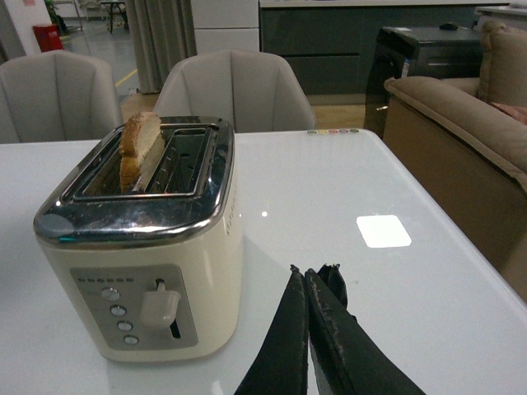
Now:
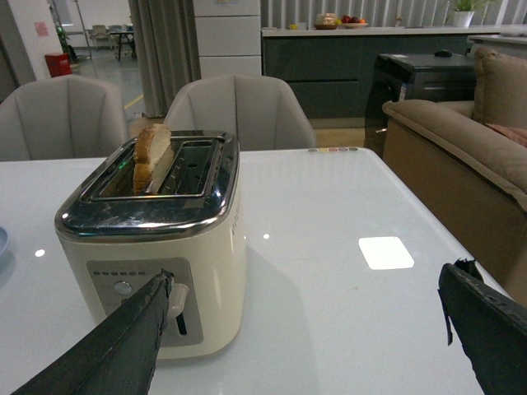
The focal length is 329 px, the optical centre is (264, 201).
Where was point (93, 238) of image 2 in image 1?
[75, 244]
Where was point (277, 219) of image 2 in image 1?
[275, 206]
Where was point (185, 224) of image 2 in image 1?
[176, 228]
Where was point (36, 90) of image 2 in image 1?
[22, 67]
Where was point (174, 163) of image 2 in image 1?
[165, 154]
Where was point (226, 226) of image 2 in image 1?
[221, 227]
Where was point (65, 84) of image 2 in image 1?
[52, 60]
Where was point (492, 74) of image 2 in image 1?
[499, 49]
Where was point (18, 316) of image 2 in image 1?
[8, 311]
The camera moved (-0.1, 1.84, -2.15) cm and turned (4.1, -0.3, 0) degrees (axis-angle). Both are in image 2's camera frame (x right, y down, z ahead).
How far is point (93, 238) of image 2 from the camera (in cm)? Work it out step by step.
Match in image 1: (75, 244)
Lens distortion: small
With the camera's turn undone = (75, 244) rotated by (-4.1, 0.3, 0) degrees = (75, 268)
Shift in y = 268 - 238 = 30 px
Pixels from centre = 268 - 201 = 67 px
Depth = (focal length × move down - pixels from centre × move ahead) / shift = (329 × 1.84 - 67 × (-2.15)) / 30 = (605.36 - (-144.05)) / 30 = 749.41 / 30 = 25.0 cm
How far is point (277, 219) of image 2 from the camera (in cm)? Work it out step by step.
Match in image 1: (275, 206)
Lens distortion: small
With the camera's turn undone = (275, 206) rotated by (-4.1, 0.3, 0) degrees = (277, 230)
Shift in y = 230 - 219 = 11 px
Pixels from centre = 230 - 201 = 29 px
Depth = (focal length × move down - pixels from centre × move ahead) / shift = (329 × 1.84 - 29 × (-2.15)) / 11 = (605.36 - (-62.35)) / 11 = 667.71 / 11 = 60.7 cm
